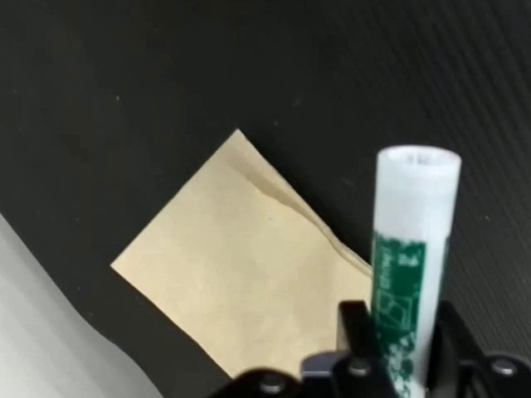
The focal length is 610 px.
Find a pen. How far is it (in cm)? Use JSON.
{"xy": [406, 215], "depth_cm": 13.2}
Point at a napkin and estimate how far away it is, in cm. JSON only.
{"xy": [246, 266], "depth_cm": 31.4}
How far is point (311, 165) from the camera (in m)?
0.288
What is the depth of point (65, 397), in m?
0.392
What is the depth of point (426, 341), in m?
0.148
